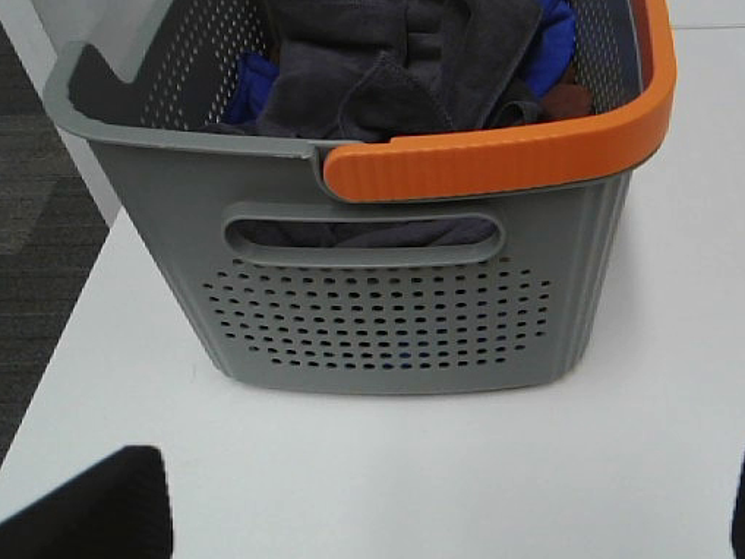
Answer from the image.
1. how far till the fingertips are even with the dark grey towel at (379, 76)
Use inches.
14 inches.
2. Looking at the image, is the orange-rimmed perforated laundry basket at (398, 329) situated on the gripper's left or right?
Left.
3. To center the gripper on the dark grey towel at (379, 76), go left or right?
Left.
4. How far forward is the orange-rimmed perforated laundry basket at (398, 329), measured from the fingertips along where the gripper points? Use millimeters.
235 millimeters.
